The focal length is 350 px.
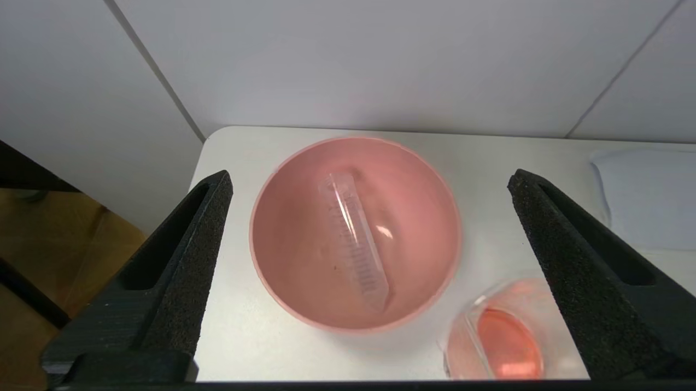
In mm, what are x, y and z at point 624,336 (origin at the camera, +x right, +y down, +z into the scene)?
(55, 28, 70)

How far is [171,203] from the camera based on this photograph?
2.220 feet

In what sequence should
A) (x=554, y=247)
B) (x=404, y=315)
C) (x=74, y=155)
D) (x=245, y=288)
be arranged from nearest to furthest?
(x=554, y=247)
(x=404, y=315)
(x=245, y=288)
(x=74, y=155)

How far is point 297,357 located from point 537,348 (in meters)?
0.19

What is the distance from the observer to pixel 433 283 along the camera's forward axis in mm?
244

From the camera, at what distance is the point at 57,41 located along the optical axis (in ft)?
0.99

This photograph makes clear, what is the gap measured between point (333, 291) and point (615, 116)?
316 millimetres

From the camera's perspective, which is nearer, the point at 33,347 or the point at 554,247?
the point at 554,247

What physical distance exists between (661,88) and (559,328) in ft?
0.74

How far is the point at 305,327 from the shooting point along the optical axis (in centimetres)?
29.7

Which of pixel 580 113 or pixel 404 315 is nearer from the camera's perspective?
pixel 404 315

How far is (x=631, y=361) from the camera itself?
69 mm

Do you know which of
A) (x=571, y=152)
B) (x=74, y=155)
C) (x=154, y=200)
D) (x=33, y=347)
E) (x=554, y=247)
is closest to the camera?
(x=554, y=247)

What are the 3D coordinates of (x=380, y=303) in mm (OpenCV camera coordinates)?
(25, 86, 280)

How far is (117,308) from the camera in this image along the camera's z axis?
0.07 metres

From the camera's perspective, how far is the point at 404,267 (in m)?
0.29

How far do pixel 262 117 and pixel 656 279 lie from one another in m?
0.35

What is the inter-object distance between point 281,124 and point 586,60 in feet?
0.93

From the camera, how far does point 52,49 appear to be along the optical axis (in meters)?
0.31

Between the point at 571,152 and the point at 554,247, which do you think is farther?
the point at 571,152

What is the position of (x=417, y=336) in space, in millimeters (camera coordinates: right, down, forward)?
(57, 115, 289)

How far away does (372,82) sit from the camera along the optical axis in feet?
1.03

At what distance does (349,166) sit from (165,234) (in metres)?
0.23
